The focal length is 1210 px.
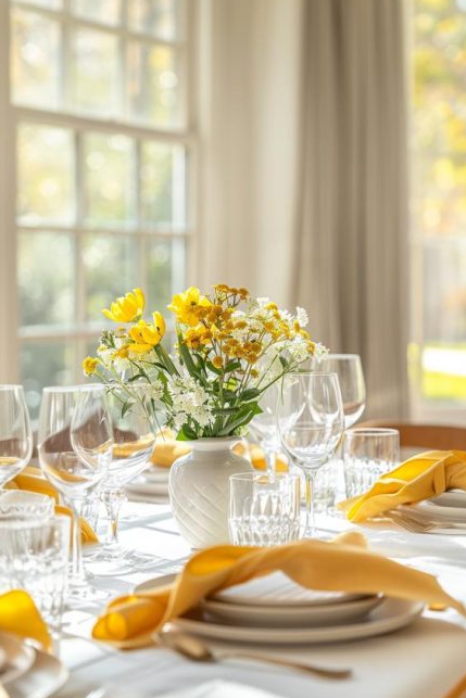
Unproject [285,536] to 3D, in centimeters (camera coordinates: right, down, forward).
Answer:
(6, 23, 147)

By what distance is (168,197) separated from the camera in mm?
4171

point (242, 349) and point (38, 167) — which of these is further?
point (38, 167)

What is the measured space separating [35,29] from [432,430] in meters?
1.73

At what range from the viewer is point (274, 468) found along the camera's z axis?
2100 mm

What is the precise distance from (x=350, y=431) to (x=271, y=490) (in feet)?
1.59

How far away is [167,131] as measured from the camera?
13.5 ft

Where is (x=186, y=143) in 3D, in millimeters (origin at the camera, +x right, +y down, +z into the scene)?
(-160, -702, 4195)

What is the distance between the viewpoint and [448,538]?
1.69 meters

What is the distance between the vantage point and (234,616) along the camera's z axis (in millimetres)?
1193

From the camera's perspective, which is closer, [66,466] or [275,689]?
[275,689]

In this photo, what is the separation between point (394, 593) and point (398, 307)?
10.6ft

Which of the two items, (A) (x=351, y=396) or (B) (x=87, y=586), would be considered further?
(A) (x=351, y=396)

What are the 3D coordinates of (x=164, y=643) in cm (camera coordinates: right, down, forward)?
(-7, 28, 114)

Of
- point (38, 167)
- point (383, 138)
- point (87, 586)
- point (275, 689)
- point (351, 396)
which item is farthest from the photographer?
point (383, 138)

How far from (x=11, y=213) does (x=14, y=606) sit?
8.15 feet

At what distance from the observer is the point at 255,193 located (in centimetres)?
435

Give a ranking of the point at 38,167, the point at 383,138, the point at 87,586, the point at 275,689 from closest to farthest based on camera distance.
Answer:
the point at 275,689
the point at 87,586
the point at 38,167
the point at 383,138

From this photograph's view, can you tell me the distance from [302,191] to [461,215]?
2.85 ft

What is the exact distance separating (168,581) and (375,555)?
0.23 m

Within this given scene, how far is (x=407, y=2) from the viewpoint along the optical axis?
4.64 meters

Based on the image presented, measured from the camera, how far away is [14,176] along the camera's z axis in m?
3.49

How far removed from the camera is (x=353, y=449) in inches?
75.8
